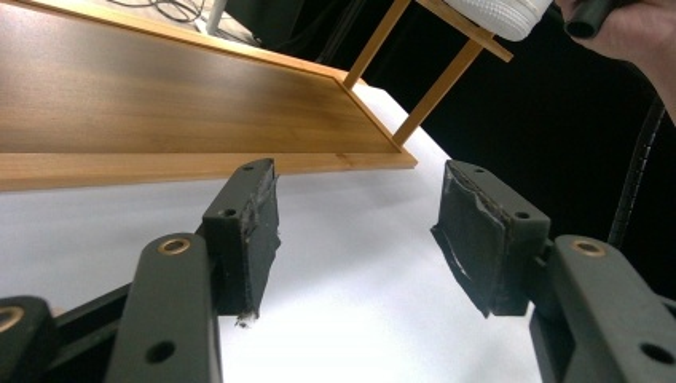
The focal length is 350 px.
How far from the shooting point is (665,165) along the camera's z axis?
97.5 centimetres

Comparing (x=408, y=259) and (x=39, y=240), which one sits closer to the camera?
(x=39, y=240)

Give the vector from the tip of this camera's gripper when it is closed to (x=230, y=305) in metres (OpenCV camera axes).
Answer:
(-0.031, 0.032, -0.024)

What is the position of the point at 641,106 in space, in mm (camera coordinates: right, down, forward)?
(886, -250, 1002)

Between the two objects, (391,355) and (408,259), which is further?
(408,259)

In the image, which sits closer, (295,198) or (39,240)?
(39,240)

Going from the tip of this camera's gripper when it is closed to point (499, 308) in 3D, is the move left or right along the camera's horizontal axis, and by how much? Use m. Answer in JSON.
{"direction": "right", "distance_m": 0.034}

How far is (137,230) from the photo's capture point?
0.21 metres

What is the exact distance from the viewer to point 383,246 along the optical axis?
33.9 cm

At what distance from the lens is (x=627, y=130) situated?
1026 mm

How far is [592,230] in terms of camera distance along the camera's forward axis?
3.610 feet

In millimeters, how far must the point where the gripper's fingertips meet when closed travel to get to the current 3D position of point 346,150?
323

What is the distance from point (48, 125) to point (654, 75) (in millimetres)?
417

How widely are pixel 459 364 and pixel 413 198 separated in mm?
212

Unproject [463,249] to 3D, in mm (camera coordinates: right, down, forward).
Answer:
(35, 16, 96)

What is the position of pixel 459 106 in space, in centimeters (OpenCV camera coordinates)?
(46.1, -32.4, 130.6)

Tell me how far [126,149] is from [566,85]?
1.27 metres

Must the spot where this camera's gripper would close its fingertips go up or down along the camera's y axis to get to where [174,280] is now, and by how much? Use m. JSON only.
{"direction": "down", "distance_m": 0.021}

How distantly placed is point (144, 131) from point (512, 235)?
0.892ft

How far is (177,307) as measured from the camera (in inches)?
2.25

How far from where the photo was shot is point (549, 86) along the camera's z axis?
1129 mm

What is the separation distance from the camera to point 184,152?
10.73 inches

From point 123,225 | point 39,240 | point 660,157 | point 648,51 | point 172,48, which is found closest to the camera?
point 39,240

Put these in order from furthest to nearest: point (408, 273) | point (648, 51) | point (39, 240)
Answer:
point (408, 273)
point (648, 51)
point (39, 240)

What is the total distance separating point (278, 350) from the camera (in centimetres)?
20.9

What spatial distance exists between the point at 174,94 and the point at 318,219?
175 mm

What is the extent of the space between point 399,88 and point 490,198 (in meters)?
1.54
